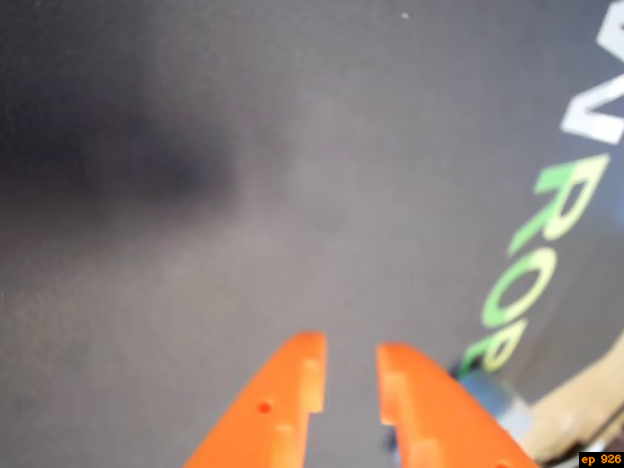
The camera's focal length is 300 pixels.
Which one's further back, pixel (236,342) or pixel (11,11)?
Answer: pixel (236,342)
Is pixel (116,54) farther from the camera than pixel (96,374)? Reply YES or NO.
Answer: NO
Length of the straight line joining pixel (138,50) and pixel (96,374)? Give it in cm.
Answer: 17.2 cm
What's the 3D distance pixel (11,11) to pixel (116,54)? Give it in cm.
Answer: 3.2 cm
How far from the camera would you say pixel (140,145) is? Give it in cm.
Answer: 13.3 cm
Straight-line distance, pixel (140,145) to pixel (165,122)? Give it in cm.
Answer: 1.5 cm
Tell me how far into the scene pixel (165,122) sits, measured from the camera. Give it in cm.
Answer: 13.3 cm
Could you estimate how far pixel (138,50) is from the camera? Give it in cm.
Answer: 11.8 cm
